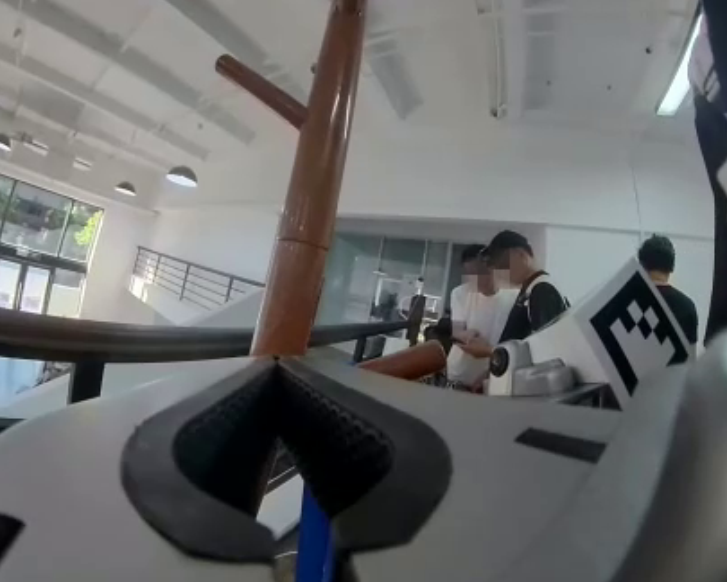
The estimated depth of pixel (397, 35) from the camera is 2.02 m.
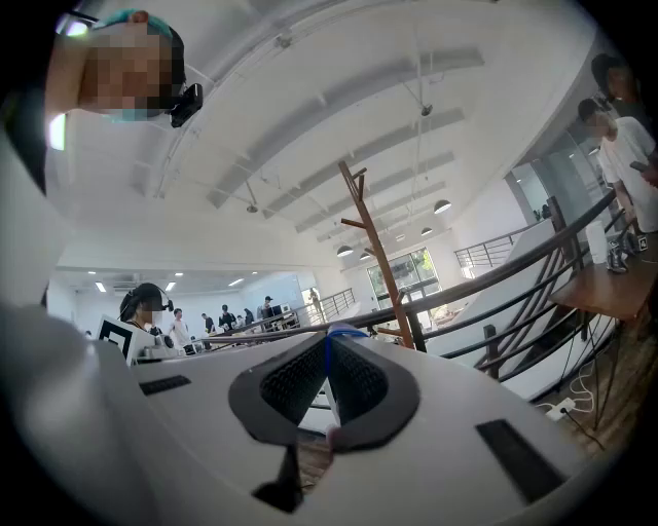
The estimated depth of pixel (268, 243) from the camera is 4.51 m.
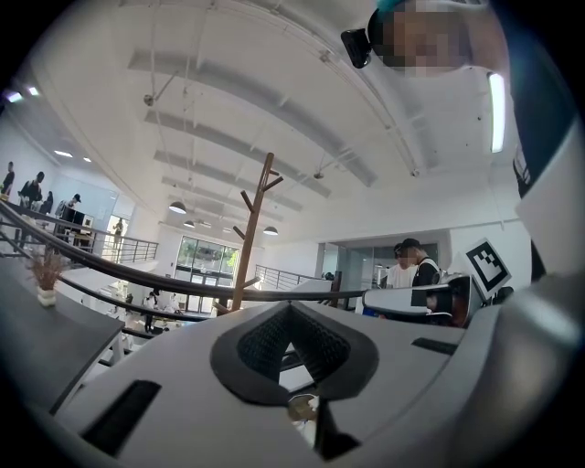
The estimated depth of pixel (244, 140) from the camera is 2.81 m.
